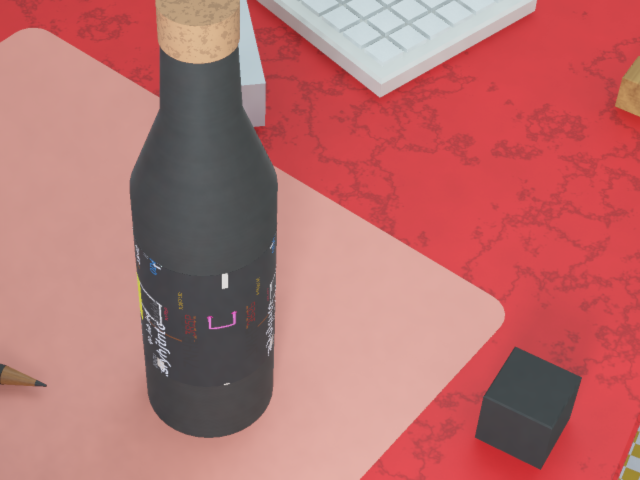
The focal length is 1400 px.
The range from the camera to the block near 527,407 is twenty-five inches.
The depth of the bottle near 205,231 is twenty-one inches.
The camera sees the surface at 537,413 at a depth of twenty-five inches.
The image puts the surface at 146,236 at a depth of twenty-two inches.
